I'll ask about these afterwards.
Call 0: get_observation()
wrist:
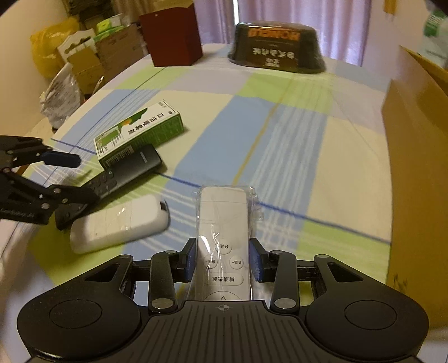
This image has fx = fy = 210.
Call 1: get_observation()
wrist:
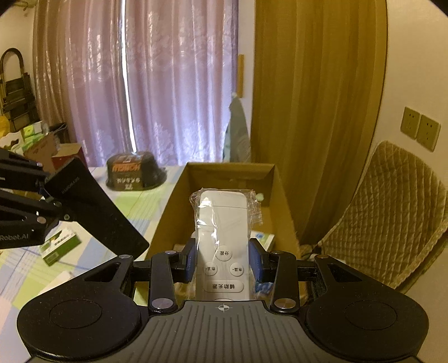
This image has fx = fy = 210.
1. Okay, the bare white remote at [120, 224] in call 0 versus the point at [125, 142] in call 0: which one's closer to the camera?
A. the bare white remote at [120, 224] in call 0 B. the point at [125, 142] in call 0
A
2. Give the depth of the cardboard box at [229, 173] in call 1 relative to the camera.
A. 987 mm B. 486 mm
B
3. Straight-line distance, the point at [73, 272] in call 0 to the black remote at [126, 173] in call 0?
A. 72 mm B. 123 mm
B
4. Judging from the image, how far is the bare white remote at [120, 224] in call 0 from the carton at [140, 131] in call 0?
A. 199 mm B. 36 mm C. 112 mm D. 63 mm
C
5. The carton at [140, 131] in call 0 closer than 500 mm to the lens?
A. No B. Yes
B
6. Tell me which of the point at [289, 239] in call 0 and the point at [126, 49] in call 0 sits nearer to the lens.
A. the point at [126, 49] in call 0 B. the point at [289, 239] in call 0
B
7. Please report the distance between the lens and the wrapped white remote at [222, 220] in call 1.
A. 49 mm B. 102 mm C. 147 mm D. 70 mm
C
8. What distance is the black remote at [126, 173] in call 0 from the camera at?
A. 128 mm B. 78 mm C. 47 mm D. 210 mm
D
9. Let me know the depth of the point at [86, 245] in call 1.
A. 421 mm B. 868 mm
A
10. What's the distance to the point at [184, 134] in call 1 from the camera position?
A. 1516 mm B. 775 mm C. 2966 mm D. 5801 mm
A
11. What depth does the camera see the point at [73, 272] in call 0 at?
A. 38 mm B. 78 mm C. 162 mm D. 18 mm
C
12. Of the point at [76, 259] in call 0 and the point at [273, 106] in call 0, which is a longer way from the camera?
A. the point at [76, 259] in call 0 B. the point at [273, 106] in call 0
B
